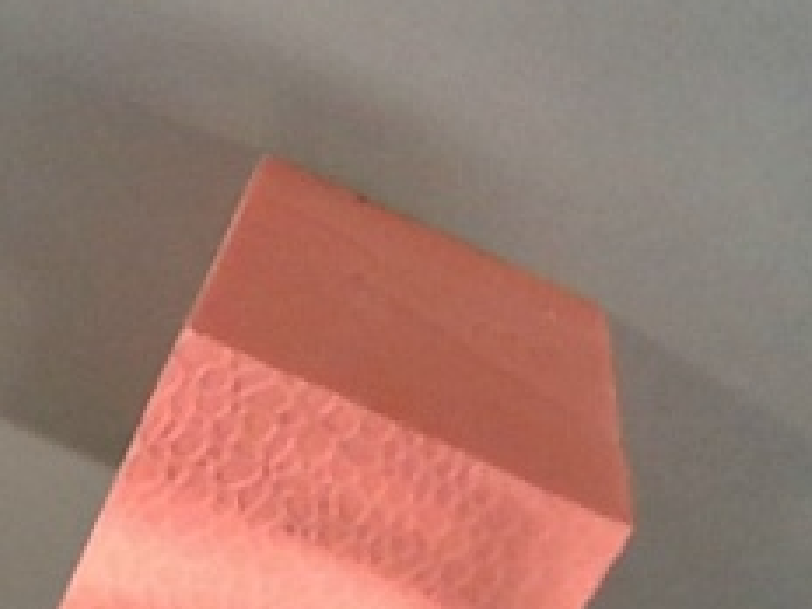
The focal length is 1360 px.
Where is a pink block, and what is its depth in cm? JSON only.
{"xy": [365, 519], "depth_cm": 16.5}
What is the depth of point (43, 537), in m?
0.250
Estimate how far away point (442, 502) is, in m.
0.163
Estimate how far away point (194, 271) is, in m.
0.225
